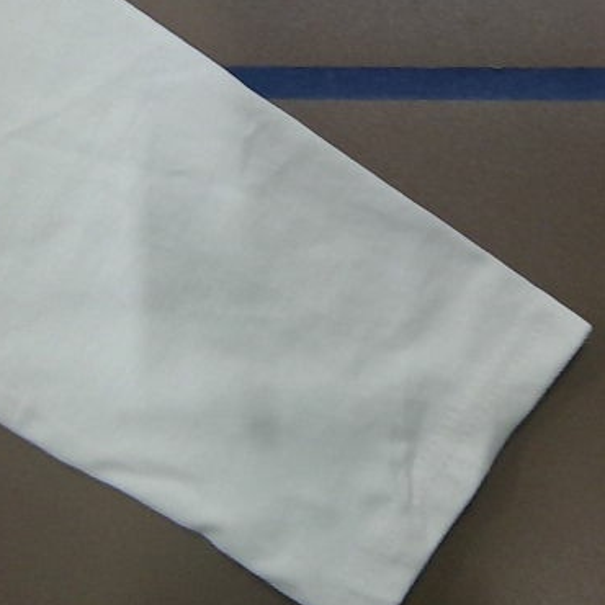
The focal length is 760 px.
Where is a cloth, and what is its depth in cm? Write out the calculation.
Position in the image: (129, 259)
Edge pixels: (8, 428), (241, 87)
Size in the image = sqrt((241 - 8)^2 + (428 - 87)^2) = 413 px
Physical size ≈ 12.7 cm
Depth = focal length * physical size / size in the image = 760 * 12.7 / 413 = 23.4 cm
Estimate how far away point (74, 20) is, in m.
0.234
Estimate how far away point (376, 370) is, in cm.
22.7
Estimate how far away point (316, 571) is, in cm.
22.8
